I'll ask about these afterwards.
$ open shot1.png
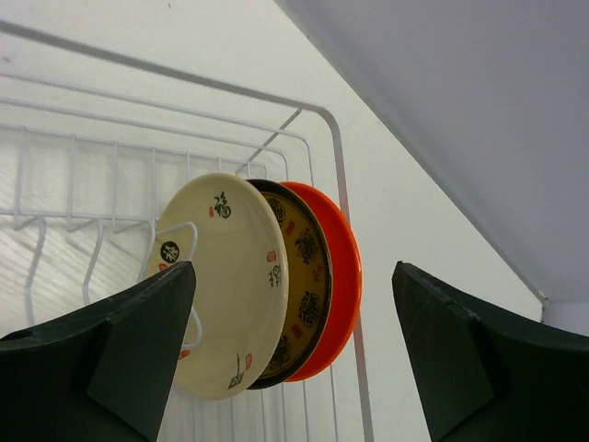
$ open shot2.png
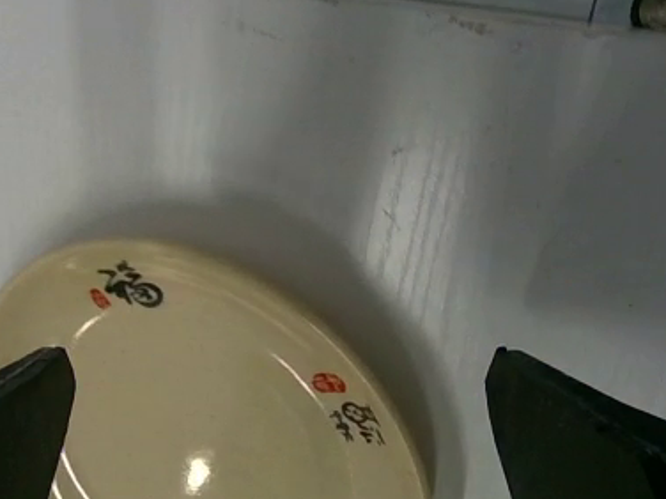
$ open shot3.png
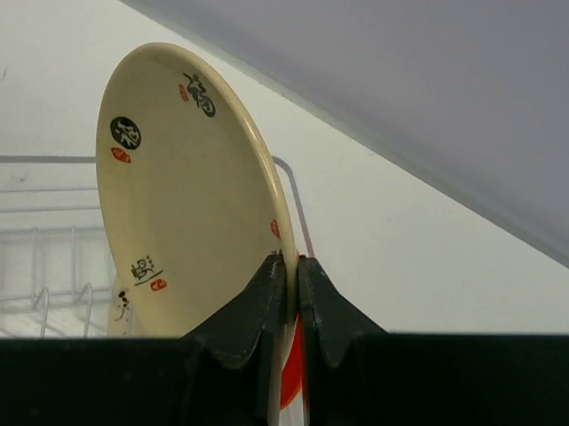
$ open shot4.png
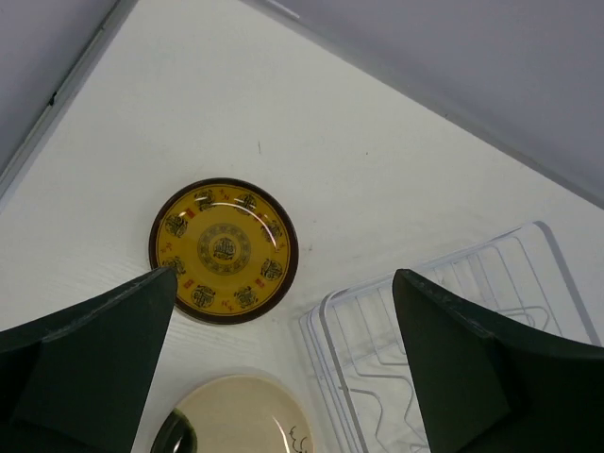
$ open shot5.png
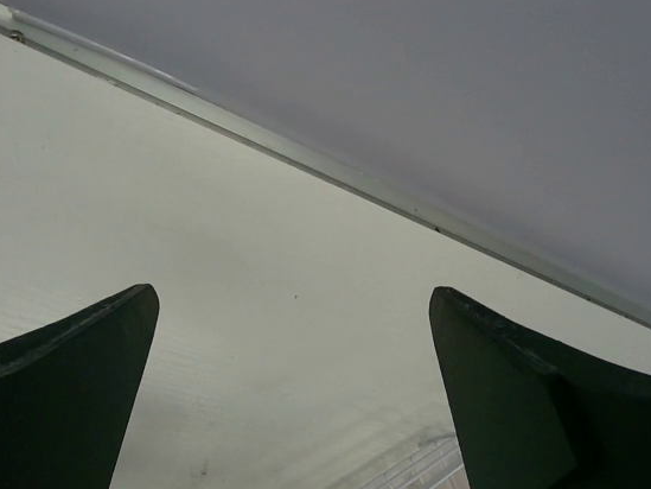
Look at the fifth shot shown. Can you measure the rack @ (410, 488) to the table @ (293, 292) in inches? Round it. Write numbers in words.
Eight inches.
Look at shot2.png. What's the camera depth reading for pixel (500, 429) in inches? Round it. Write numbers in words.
Six inches.
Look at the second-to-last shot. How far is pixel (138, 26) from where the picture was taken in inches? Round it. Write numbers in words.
Seventeen inches.
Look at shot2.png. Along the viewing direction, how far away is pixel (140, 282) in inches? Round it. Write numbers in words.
Eight inches.
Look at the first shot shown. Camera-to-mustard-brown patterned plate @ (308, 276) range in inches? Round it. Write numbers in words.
Ten inches.
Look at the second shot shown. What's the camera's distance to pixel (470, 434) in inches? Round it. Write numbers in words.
Seven inches.
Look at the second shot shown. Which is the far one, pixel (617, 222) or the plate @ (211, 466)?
The plate @ (211, 466).
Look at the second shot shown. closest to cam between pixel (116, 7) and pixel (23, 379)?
Pixel (23, 379).
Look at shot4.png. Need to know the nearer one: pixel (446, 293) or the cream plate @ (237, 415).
Pixel (446, 293).
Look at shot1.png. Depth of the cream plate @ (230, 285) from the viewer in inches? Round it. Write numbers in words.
Ten inches.
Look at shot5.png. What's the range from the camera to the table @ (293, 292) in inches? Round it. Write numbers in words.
Seventeen inches.
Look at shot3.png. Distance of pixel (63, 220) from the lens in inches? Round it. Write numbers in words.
Seventeen inches.
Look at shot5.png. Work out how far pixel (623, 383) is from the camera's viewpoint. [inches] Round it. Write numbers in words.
Three inches.
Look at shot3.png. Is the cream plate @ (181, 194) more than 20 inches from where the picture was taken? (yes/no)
No.
